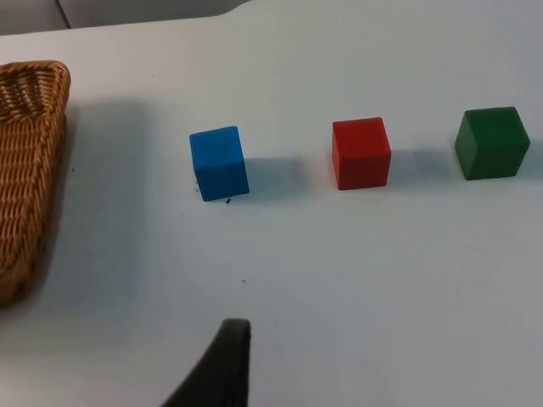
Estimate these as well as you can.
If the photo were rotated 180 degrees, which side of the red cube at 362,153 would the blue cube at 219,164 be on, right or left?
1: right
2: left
1
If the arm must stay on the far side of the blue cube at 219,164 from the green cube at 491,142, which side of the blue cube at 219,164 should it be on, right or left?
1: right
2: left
2
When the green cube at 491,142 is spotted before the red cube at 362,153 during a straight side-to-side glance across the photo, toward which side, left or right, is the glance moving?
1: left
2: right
1
